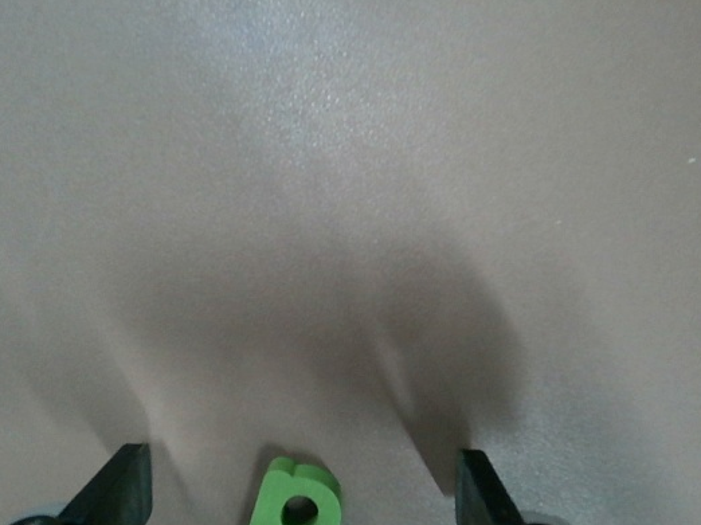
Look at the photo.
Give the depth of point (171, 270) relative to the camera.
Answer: The depth is 5.7 inches.
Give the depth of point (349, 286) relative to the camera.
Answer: The depth is 5.7 inches.
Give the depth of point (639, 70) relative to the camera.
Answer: The depth is 5.4 inches.
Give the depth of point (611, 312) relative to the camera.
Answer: The depth is 5.7 inches.
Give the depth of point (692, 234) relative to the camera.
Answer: The depth is 5.6 inches.
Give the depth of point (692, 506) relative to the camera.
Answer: The depth is 5.9 inches.
